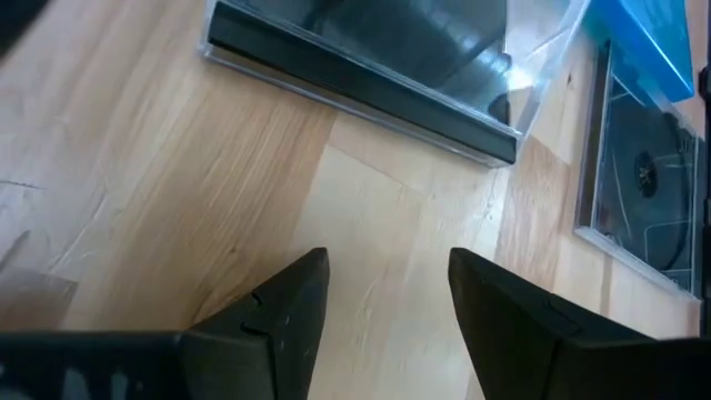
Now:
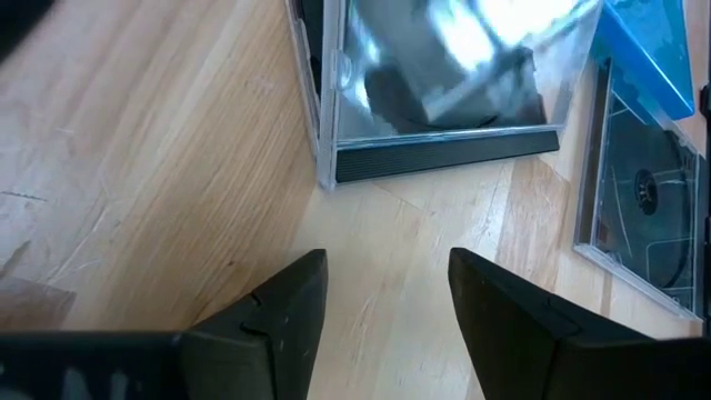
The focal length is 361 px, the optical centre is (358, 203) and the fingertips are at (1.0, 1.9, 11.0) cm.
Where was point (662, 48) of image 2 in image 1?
[663, 27]
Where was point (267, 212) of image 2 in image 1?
[269, 198]
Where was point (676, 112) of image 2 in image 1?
[675, 94]
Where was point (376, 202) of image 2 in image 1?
[377, 187]
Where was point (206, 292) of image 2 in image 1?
[208, 280]
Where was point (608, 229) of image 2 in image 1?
[608, 212]
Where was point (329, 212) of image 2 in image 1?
[331, 197]
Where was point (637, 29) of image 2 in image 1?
[637, 7]
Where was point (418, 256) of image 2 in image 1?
[420, 240]
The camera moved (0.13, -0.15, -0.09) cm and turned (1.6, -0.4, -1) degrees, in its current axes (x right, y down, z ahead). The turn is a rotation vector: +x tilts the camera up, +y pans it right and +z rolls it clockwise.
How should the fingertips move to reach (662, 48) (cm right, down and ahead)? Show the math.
In image 1: (663, 27)
Lens distortion: small
Without the rotation = (663, 27) rotated by (-1.6, 0.4, 1) degrees = (666, 44)
Shift in x = 666 − 662 = 4 px, too small to triangulate
Depth by eye ≈ 22.9 cm
Right of the camera ≈ 19.6 cm
Down from the camera ≈ -10.0 cm
Offset = (right, down, depth) − fingertips = (19.6, -10.0, 22.9) − (1.0, 1.9, 11.0) = (18.6, -11.9, 11.9) cm
Would closing now pinch that exact spot? no
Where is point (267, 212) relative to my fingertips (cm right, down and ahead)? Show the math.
In image 1: (269, 198)
Lens distortion: small
Without the rotation = (269, 198) rotated by (-1.6, 0.4, 1) degrees = (272, 207)
Shift in x = 272 − 267 = 5 px, too small to triangulate
Depth by eye ≈ 10.4 cm
Right of the camera = (x − centre x) × depth / focal length = (267 − 358) × 10.4 / 361 = -2.6 cm
Down from the camera = (y − centre y) × depth / focal length = (212 − 203) × 10.4 / 361 = 0.3 cm
Offset = (right, down, depth) − fingertips = (-2.6, 0.3, 10.4) − (1.0, 1.9, 11.0) = (-3.6, -1.6, -0.6) cm
Would closing now pinch that exact spot? maybe
